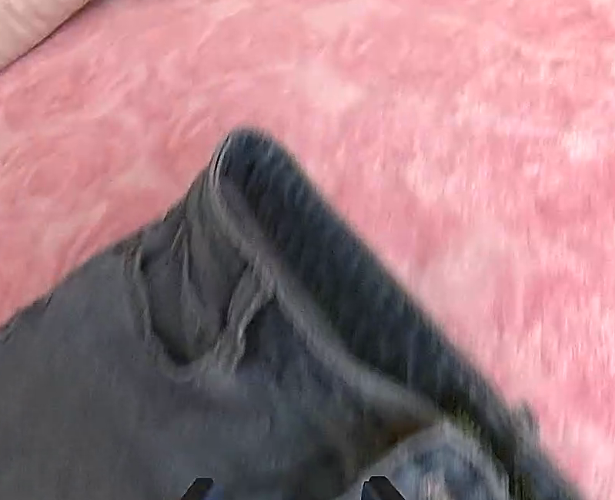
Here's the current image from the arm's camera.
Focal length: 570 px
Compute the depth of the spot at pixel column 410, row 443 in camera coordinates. 17 centimetres
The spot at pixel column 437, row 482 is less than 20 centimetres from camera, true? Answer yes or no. yes
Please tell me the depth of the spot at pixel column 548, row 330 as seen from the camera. 26 centimetres
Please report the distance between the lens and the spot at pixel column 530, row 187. 32 centimetres
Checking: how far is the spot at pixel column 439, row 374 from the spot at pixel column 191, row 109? 32 centimetres
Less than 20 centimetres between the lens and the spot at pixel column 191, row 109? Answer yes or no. no
